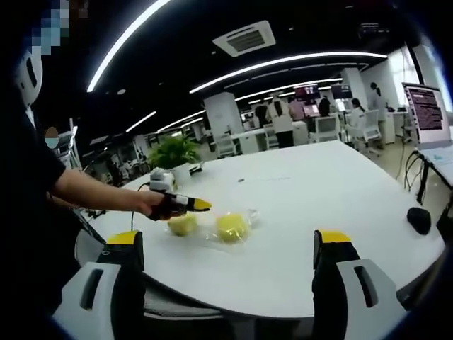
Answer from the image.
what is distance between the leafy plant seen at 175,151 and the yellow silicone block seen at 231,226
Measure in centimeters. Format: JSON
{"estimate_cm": 68.7}

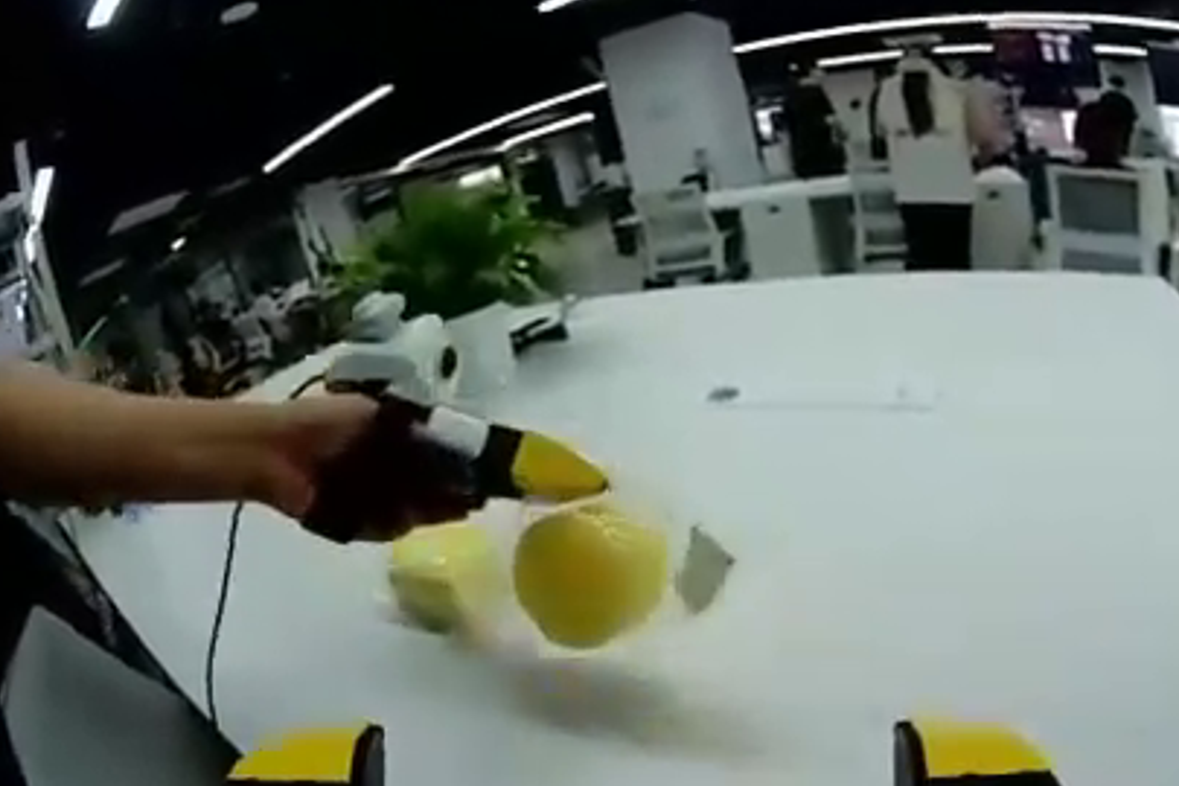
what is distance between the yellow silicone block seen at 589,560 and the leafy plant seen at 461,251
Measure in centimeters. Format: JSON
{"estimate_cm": 69.1}

